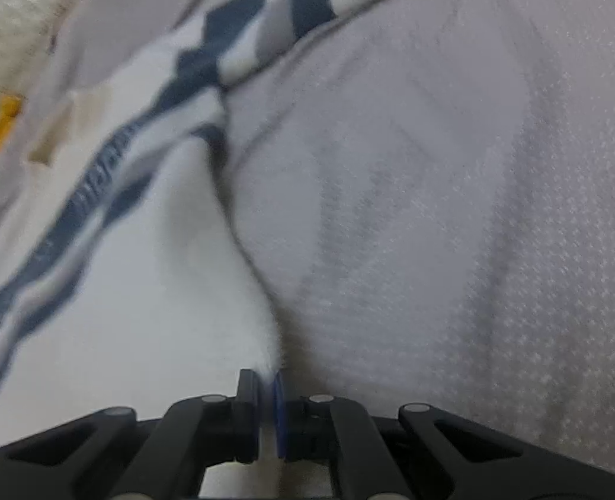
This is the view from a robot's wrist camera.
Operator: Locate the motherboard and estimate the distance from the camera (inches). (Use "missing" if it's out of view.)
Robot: missing
Operator: What's the z-distance of pixel column 524, row 210 from the camera?
Robot: 6.4 inches.
Operator: Calculate the distance from pixel column 373, row 156 to the bed cover located at column 492, row 202. (Use "missing" if it's out of view.)
Robot: 2.8 inches.
Operator: Which one's further back, pixel column 347, row 412 or pixel column 474, row 273?
Robot: Pixel column 474, row 273.
